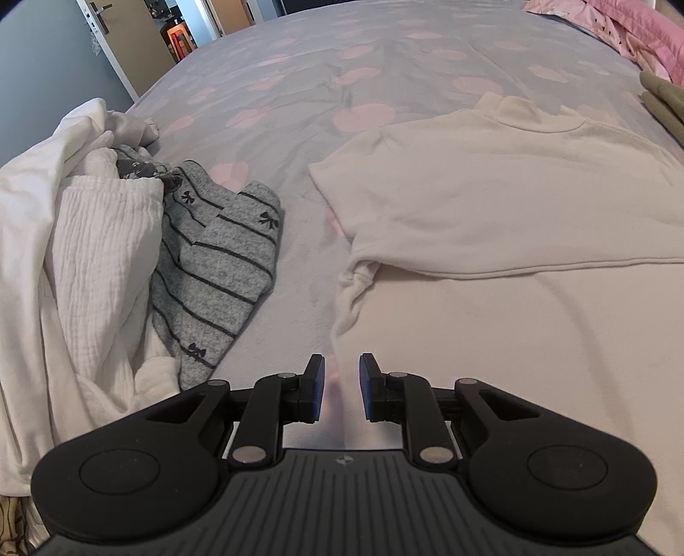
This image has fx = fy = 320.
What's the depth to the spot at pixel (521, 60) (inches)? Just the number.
16.2
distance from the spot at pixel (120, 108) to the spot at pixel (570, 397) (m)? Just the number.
2.269
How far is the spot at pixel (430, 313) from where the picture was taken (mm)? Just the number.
202
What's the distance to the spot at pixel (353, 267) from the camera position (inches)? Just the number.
8.5
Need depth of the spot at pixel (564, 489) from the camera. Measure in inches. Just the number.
1.6
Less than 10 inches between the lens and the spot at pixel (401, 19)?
No
